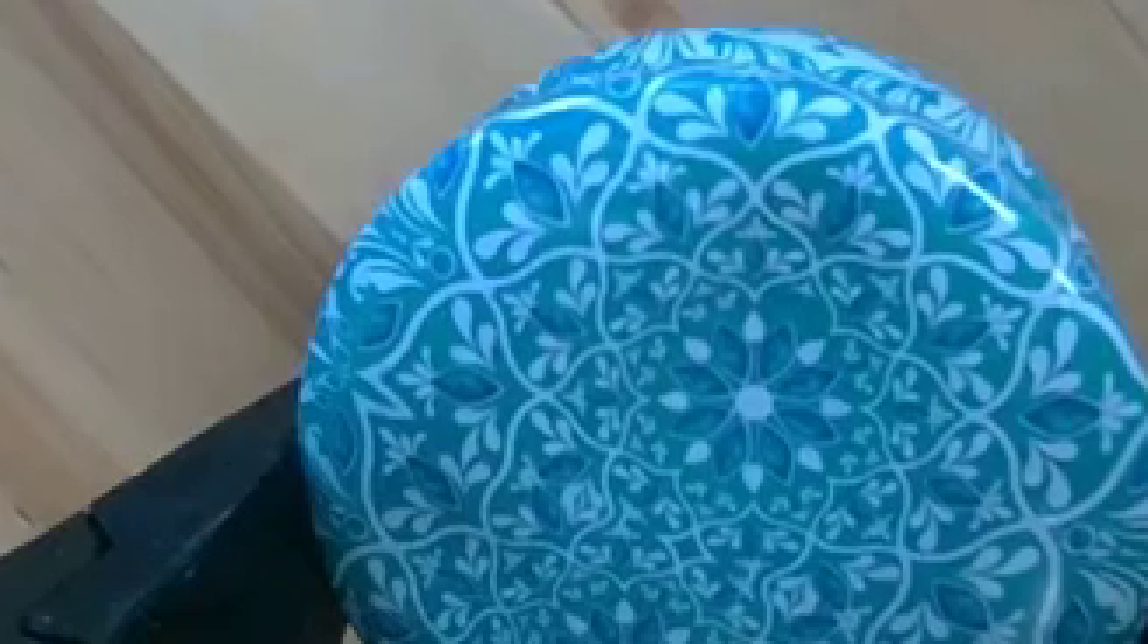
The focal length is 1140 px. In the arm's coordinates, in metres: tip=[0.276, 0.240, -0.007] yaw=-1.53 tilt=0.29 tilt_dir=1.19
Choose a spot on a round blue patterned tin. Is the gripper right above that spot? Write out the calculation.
Round blue patterned tin: at (743, 421)
Going straight down, the gripper lands at: (725, 400)
Offset right in the image ~ 0.007 m
Offset up in the image ~ 0.013 m
Image right, in the arm's axes = (cos(yaw), sin(yaw)) = (cos(-1.53), sin(-1.53)) = (0.041, -0.999)
Image up, in the arm's axes = (-sin(yaw), cos(yaw)) = (0.999, 0.041)
Move = offset right * image right + offset up * image up = 0.007 * (0.041, -0.999) + 0.013 * (0.999, 0.041) = (0.013, -0.006) m
New position = tip + move = (0.276, 0.240) + (0.013, -0.006) = (0.289, 0.234) m
Distance to move = sqrt(0.013**2 + (-0.006)**2) = 0.014 m
Lined up (within 0.02 m)? 0.014 < 0.02, so yes
